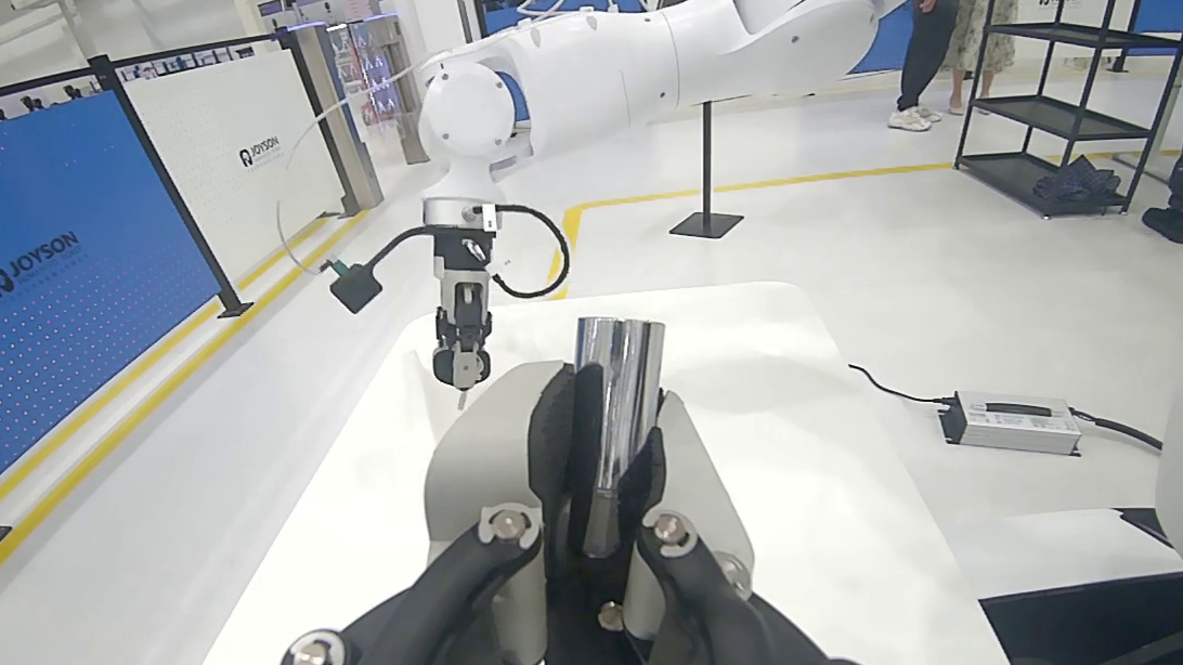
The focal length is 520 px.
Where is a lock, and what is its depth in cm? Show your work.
Location: (614, 411)
Edges: (611, 554), (621, 318)
Apparent span = sqrt((621 - 611)**2 + (554 - 318)**2) = 236 px
Real span ~ 4.8 cm
Depth = focal length * real span / apparent span = 520 * 4.8 / 236 = 10.6 cm
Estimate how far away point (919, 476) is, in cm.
121.4
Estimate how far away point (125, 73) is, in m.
2.054
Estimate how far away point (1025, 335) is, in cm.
156.0
